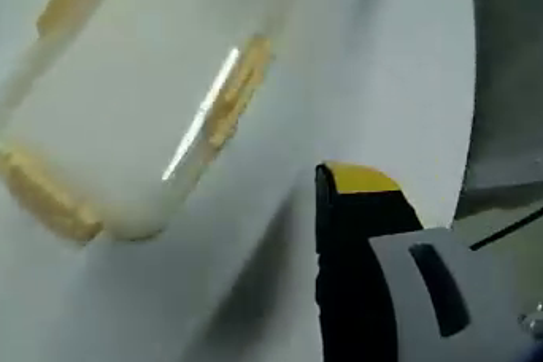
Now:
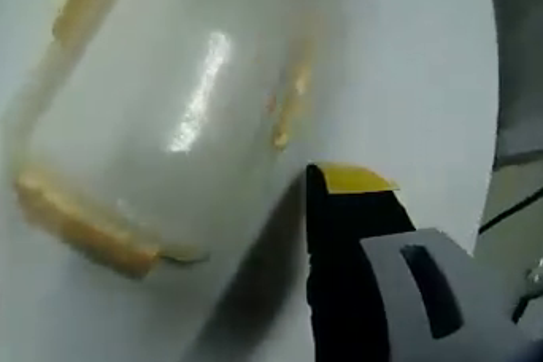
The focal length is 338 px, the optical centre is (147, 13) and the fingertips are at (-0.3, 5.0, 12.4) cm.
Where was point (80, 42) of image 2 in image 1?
[62, 40]
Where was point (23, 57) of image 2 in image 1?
[14, 45]
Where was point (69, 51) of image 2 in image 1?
[50, 45]
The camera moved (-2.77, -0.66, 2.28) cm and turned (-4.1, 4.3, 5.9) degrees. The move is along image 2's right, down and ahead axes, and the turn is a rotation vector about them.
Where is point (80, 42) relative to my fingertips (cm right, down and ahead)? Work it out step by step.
Match in image 1: (62, 40)
Lens distortion: small
Corrected for the turn = (62, 40) rotated by (4.1, -4.3, -5.9) degrees = (37, 26)
Parallax in x = 37 - 80 = -43 px
Pixels from centre = 37 - 147 = -110 px
Depth = (focal length × move right - pixels from centre × move ahead) / parallax = (338 × (-2.77) - (-110) × 2.28) / (-43) = (-936.26 - (-250.8)) / (-43) = -685.46 / (-43) = 15.9 cm
Right of the camera = (x - centre x) × depth / focal length = (80 - 147) × 15.9 / 338 = -3.2 cm
Down from the camera = (y - centre y) × depth / focal length = (42 - 13) × 15.9 / 338 = 1.4 cm
Offset = (right, down, depth) - fingertips = (-3.2, 1.4, 15.9) - (-0.3, 5.0, 12.4) = (-2.9, -3.6, 3.5) cm
Is that point where the fingertips would close? no
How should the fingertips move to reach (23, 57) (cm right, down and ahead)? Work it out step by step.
Match in image 1: (14, 45)
Lens distortion: small
Corrected for the turn = (14, 45) rotated by (4.1, -4.3, -5.9) degrees = (-12, 37)
Parallax in x = -12 - 23 = -35 px
Pixels from centre = -12 - 147 = -159 px
Depth = (focal length × move right - pixels from centre × move ahead) / parallax = (338 × (-2.77) - (-159) × 2.28) / (-35) = (-936.26 - (-362.52)) / (-35) = -573.74 / (-35) = 16.4 cm
Right of the camera ≈ -6.4 cm
Down from the camera ≈ 2.3 cm
Offset = (right, down, depth) - fingertips = (-6.4, 2.3, 16.4) - (-0.3, 5.0, 12.4) = (-6.1, -2.7, 4.0) cm
Is that point where the fingertips would close? no
